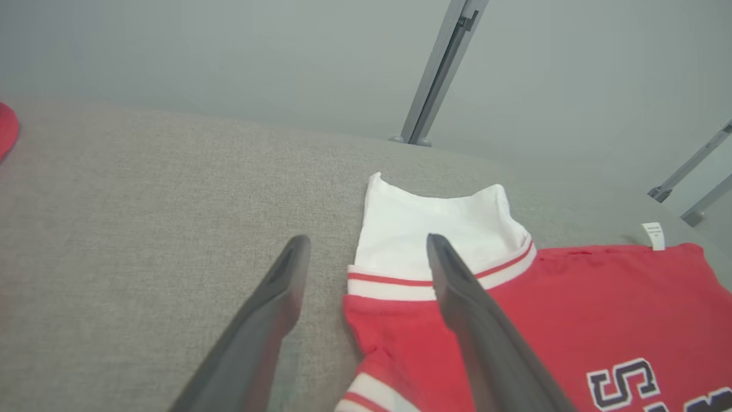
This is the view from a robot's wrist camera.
Operator: whether point (236, 372) is farther from the viewer than point (323, 391)
(yes/no)
Robot: no
Operator: Estimate how far from the lens point (469, 240) is. Answer in a sentence.
Robot: It's about 21.4 cm away.
Operator: Out of point (44, 272) and point (297, 85), which one is the farther away? Answer in a sentence.
Robot: The farther one is point (297, 85).
Operator: Distance of point (452, 357) relative to point (323, 391)? Tell me briefly.
Robot: About 6.7 cm.
Operator: Work out which of point (516, 239) and point (452, 357) is closer to the camera. Answer in a sentence.
Robot: It's point (452, 357).
Operator: how far away is point (236, 372) from point (297, 85)
Tell me briefly.
Robot: Around 55.6 cm, point to point.
Operator: Length of the straight line joining point (516, 239) and point (469, 240)? Tell me briefly.
Robot: Roughly 3.3 cm.
